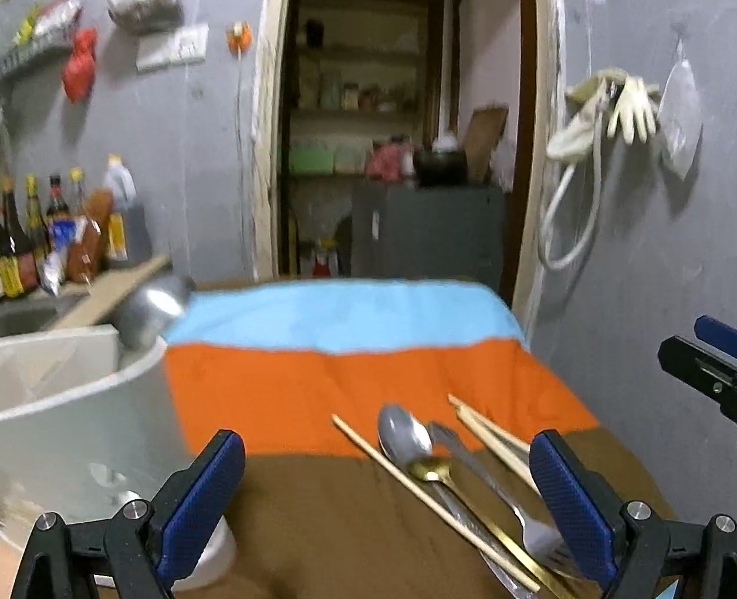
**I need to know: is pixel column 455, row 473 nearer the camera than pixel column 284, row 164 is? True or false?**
True

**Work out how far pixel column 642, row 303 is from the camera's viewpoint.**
0.658 m

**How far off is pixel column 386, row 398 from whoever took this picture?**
0.299 m

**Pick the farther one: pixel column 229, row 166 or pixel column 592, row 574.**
Pixel column 229, row 166

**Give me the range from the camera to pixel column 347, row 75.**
1.826 m

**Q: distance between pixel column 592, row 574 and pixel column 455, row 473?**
0.175 m

